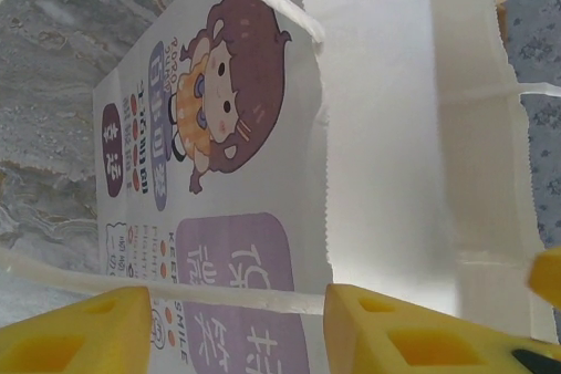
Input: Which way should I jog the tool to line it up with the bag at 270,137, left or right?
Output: Right.
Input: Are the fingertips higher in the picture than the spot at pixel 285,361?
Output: Yes.
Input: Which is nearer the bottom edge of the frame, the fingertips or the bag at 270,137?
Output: The fingertips.
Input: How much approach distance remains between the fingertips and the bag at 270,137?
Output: 6.7 cm.
